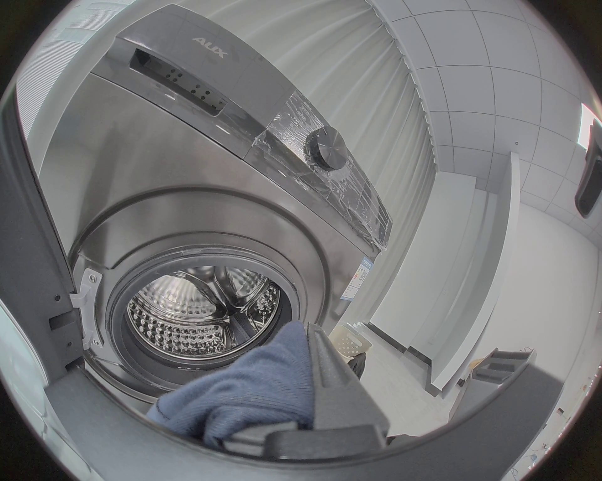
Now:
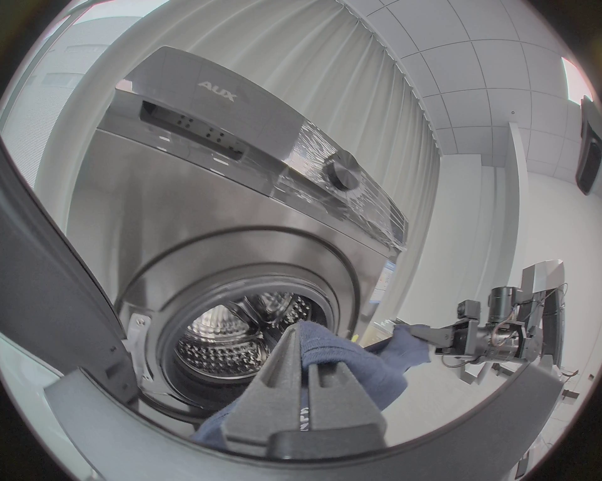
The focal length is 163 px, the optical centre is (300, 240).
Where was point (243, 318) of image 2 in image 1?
[211, 299]
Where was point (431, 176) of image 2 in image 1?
[424, 189]
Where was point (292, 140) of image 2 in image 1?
[278, 106]
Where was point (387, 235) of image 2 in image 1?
[367, 229]
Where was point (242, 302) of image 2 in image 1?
[211, 282]
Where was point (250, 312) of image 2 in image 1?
[219, 293]
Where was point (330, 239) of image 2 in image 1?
[304, 220]
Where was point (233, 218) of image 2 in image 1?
[201, 176]
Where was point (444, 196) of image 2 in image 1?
[433, 211]
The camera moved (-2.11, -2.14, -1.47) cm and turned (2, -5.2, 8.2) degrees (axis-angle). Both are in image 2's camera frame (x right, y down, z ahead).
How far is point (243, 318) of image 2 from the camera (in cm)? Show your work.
In image 1: (211, 299)
Lens distortion: too large to triangulate
Estimated depth ≈ 52.3 cm
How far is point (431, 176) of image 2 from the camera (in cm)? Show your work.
In image 1: (424, 189)
Lens distortion: too large to triangulate
Estimated depth ≈ 183.9 cm
